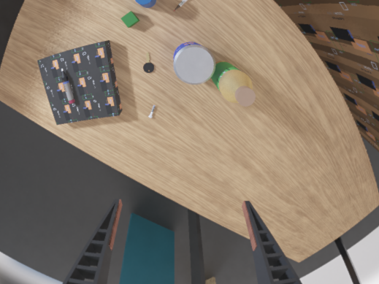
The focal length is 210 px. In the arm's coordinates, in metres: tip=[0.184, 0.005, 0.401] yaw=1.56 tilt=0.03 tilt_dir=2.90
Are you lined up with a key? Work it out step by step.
Key: at (148, 65)
Where the gripper would land: (176, 70)
Offset right in the picture: about -0.061 m
Offset up in the picture: about 0.012 m
Picture right, in the arm's axes = (cos(yaw), sin(yaw)) = (cos(1.56), sin(1.56)) = (0.011, 1.000)
Picture up, in the arm's axes = (-sin(yaw), cos(yaw)) = (-1.000, 0.011)
Move = offset right * picture right + offset up * picture up = -0.061 * (0.011, 1.000) + 0.012 * (-1.000, 0.011) = (-0.013, -0.061) m
New position = tip + move = (0.184, 0.005) + (-0.013, -0.061) = (0.171, -0.056) m
Distance to move = sqrt((-0.013)^2 + (-0.061)^2) = 0.062 m
Lined up (within 0.02 m)? 0.062 >= 0.02, so no
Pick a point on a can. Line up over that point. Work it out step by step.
Can: at (193, 63)
Where the gripper would land: (176, 70)
Offset right in the picture: about 0.029 m
Offset up in the picture: about 0.034 m
Picture right, in the arm's axes = (cos(yaw), sin(yaw)) = (cos(1.56), sin(1.56)) = (0.011, 1.000)
Picture up, in the arm's axes = (-sin(yaw), cos(yaw)) = (-1.000, 0.011)
Move = offset right * picture right + offset up * picture up = 0.029 * (0.011, 1.000) + 0.034 * (-1.000, 0.011) = (-0.034, 0.029) m
New position = tip + move = (0.184, 0.005) + (-0.034, 0.029) = (0.150, 0.034) m
Distance to move = sqrt((-0.034)^2 + 0.029^2) = 0.045 m
Lined up already (within 0.02 m)? 0.045 >= 0.02, so no
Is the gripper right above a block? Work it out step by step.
Block: at (130, 19)
Where the gripper would land: (176, 70)
Offset right in the picture: about -0.093 m
Offset up in the picture: about 0.119 m
Picture right, in the arm's axes = (cos(yaw), sin(yaw)) = (cos(1.56), sin(1.56)) = (0.011, 1.000)
Picture up, in the arm's axes = (-sin(yaw), cos(yaw)) = (-1.000, 0.011)
Move = offset right * picture right + offset up * picture up = -0.093 * (0.011, 1.000) + 0.119 * (-1.000, 0.011) = (-0.120, -0.092) m
New position = tip + move = (0.184, 0.005) + (-0.120, -0.092) = (0.064, -0.087) m
Distance to move = sqrt((-0.120)^2 + (-0.092)^2) = 0.151 m
Lined up (within 0.02 m)? 0.151 >= 0.02, so no
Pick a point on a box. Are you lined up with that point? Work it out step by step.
Box: at (84, 83)
Where the gripper would land: (176, 70)
Offset right in the picture: about -0.205 m
Offset up in the picture: about -0.013 m
Picture right, in the arm's axes = (cos(yaw), sin(yaw)) = (cos(1.56), sin(1.56)) = (0.011, 1.000)
Picture up, in the arm's axes = (-sin(yaw), cos(yaw)) = (-1.000, 0.011)
Move = offset right * picture right + offset up * picture up = -0.205 * (0.011, 1.000) + (-0.013) * (-1.000, 0.011) = (0.011, -0.205) m
New position = tip + move = (0.184, 0.005) + (0.011, -0.205) = (0.195, -0.200) m
Distance to move = sqrt(0.011^2 + (-0.205)^2) = 0.205 m
Lined up (within 0.02 m)? 0.205 >= 0.02, so no
